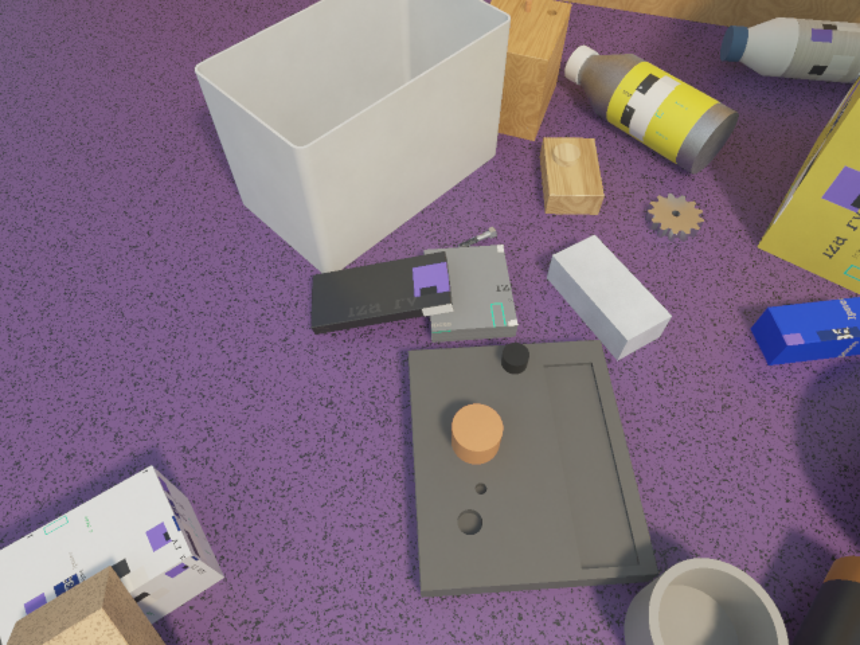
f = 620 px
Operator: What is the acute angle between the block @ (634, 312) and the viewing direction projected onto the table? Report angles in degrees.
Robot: 30°
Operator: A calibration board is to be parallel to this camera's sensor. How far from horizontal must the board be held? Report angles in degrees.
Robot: 33°
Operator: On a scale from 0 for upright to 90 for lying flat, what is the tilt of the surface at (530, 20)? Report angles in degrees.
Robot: 90°
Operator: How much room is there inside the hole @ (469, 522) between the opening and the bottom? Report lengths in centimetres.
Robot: 0.7 cm
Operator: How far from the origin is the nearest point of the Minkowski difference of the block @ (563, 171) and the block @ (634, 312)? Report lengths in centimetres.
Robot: 4.4 cm
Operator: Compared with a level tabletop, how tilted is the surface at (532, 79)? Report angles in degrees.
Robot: 90°
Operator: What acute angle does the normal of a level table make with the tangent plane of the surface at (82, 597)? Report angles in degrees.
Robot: 44°
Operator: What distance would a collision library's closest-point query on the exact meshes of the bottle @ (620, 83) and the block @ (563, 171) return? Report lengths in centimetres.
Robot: 3.1 cm
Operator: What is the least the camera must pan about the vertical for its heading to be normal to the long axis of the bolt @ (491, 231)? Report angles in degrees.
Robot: 29°
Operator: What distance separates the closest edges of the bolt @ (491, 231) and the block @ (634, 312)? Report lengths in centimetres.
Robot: 5.1 cm
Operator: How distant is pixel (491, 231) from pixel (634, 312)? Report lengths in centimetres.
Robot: 12.5 cm
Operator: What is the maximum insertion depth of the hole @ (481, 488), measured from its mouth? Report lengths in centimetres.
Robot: 0.5 cm
